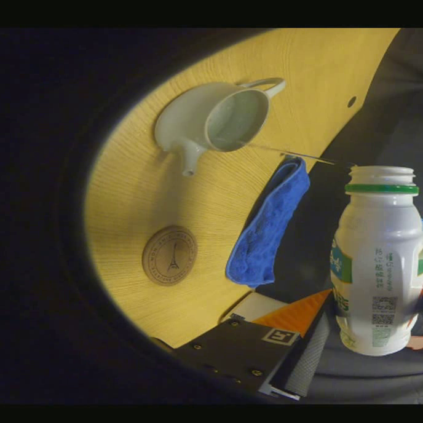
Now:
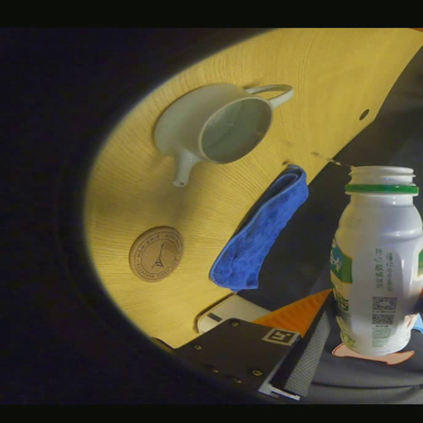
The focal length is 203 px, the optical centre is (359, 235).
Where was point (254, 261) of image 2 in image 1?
[267, 254]
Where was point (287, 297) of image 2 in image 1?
[303, 288]
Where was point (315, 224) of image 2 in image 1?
[321, 213]
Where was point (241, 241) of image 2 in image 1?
[251, 235]
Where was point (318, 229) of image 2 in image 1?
[325, 217]
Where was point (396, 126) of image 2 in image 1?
[386, 109]
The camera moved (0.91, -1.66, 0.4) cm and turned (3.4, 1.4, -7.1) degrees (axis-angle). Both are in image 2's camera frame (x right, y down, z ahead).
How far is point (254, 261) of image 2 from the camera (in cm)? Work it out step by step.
Match in image 1: (267, 254)
Lens distortion: too large to triangulate
Estimated depth ~ 39.1 cm
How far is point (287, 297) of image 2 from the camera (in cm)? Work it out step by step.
Match in image 1: (303, 288)
Lens distortion: too large to triangulate
Estimated depth ~ 49.6 cm
